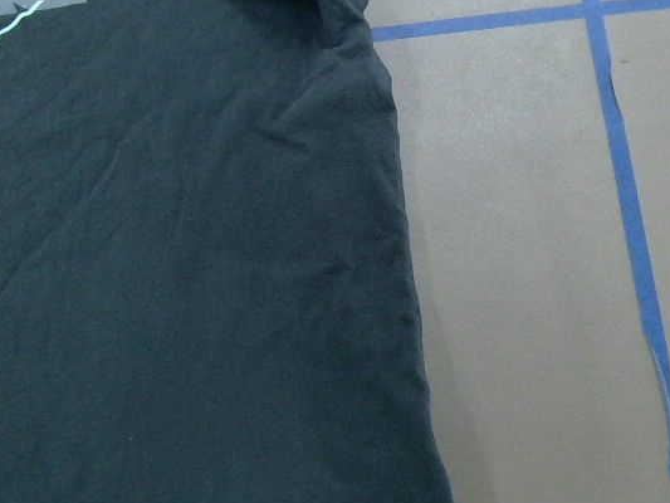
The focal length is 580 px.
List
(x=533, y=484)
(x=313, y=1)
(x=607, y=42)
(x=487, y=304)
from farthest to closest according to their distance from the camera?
(x=313, y=1), (x=607, y=42), (x=487, y=304), (x=533, y=484)

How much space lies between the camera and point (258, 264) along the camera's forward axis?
32.3 centimetres

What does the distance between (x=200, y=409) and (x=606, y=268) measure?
22.2cm

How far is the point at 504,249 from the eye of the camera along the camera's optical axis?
30.9 cm

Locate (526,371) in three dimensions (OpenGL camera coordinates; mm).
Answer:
(95, -60, -288)

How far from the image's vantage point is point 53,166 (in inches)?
13.93

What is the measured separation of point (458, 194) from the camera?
0.322 metres

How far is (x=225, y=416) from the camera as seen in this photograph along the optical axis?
298 millimetres

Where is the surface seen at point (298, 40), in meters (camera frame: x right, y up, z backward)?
(-0.023, 0.131, -0.363)

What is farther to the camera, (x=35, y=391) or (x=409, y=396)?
(x=35, y=391)

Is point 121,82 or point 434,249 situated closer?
point 434,249

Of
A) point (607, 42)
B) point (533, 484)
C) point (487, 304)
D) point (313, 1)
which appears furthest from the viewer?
point (313, 1)

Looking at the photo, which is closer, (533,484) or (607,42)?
(533,484)

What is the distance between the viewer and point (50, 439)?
305 millimetres

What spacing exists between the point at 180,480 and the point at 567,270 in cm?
22.5

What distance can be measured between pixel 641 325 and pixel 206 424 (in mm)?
225

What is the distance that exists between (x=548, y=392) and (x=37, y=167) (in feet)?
1.043

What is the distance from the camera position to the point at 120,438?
0.988 feet

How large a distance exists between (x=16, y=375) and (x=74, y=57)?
0.672 ft

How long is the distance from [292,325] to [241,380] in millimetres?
39

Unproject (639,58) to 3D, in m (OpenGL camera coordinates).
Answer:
(0.174, 0.110, -0.333)

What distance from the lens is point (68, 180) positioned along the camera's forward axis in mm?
350

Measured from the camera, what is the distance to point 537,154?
0.323m
